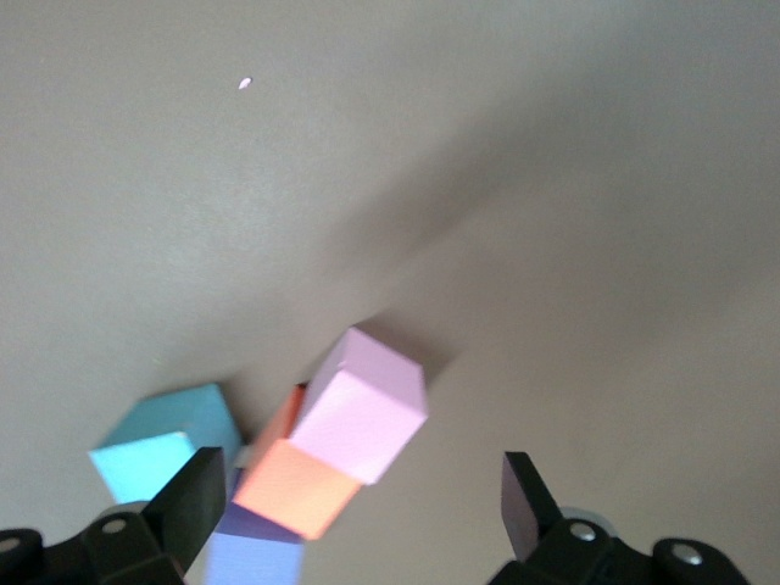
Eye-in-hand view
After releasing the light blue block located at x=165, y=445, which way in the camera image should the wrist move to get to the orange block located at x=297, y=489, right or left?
Right.
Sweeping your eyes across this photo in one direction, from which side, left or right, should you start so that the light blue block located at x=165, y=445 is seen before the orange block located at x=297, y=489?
Left.
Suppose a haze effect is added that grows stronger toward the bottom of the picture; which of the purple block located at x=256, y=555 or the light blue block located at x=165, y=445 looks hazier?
The purple block.
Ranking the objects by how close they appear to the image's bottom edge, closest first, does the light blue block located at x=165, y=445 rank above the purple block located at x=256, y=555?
No.
